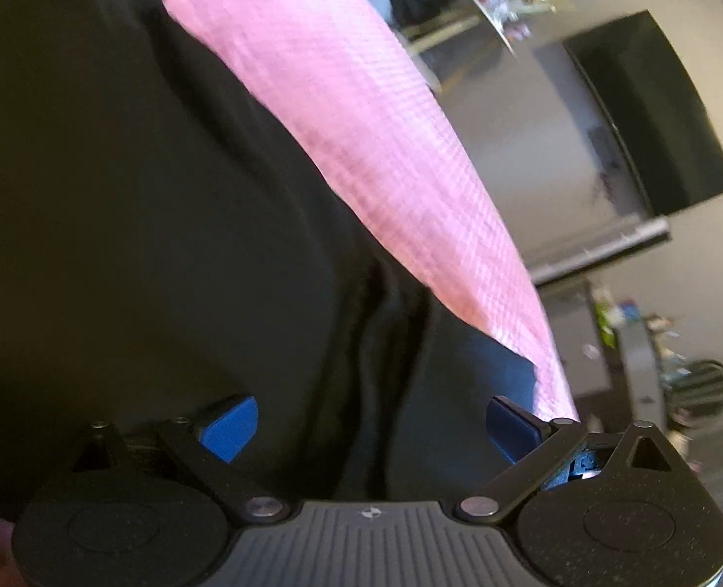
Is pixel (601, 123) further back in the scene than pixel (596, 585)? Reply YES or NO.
YES
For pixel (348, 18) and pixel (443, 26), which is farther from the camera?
Pixel (443, 26)
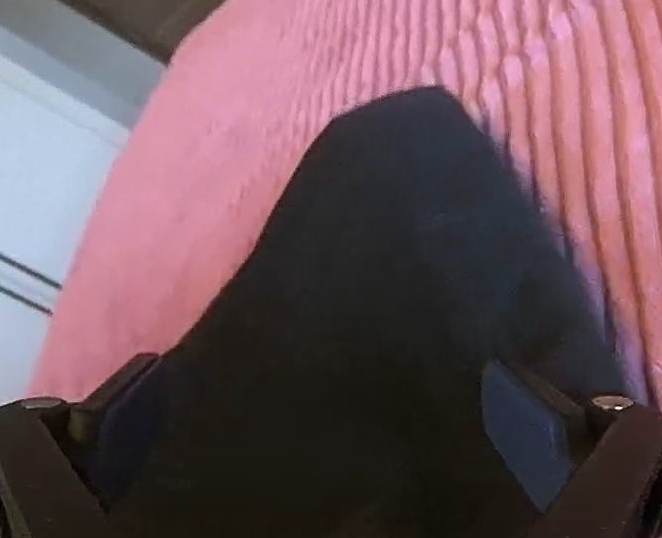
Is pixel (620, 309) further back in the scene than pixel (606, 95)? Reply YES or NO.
NO
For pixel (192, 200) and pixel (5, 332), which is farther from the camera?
Pixel (5, 332)
